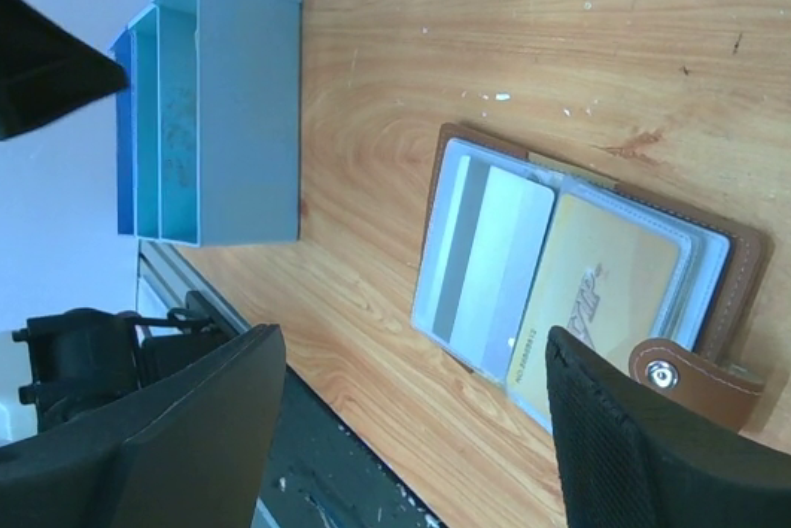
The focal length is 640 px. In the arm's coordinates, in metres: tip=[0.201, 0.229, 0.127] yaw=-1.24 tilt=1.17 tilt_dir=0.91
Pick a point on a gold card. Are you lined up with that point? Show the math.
Gold card: at (608, 263)
Going straight down, the gripper lands at: (656, 319)
Offset right in the picture ≈ -0.018 m
Offset up in the picture ≈ 0.019 m
Picture right, in the arm's axes = (cos(yaw), sin(yaw)) = (cos(-1.24), sin(-1.24)) = (0.325, -0.946)
Picture up, in the arm's axes = (-sin(yaw), cos(yaw)) = (0.946, 0.325)
Move = offset right × picture right + offset up × picture up = -0.018 × (0.325, -0.946) + 0.019 × (0.946, 0.325) = (0.012, 0.023) m
Goal = tip + move = (0.201, 0.229) + (0.012, 0.023) = (0.213, 0.252) m
Distance to move = √(0.012² + 0.023²) = 0.026 m
Lined up (within 0.02 m)? 0.026 ≥ 0.02, so no
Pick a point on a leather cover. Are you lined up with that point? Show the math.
Leather cover: at (714, 393)
Going straight down, the gripper lands at: (656, 319)
Offset right in the picture ≈ 0.024 m
Offset up in the picture ≈ -0.020 m
Picture right, in the arm's axes = (cos(yaw), sin(yaw)) = (cos(-1.24), sin(-1.24)) = (0.325, -0.946)
Picture up, in the arm's axes = (-sin(yaw), cos(yaw)) = (0.946, 0.325)
Move = offset right × picture right + offset up × picture up = 0.024 × (0.325, -0.946) + (-0.020) × (0.946, 0.325) = (-0.011, -0.029) m
Goal = tip + move = (0.201, 0.229) + (-0.011, -0.029) = (0.190, 0.200) m
Distance to move = √((-0.011)² + (-0.029)²) = 0.031 m
Lined up (within 0.02 m)? 0.031 ≥ 0.02, so no
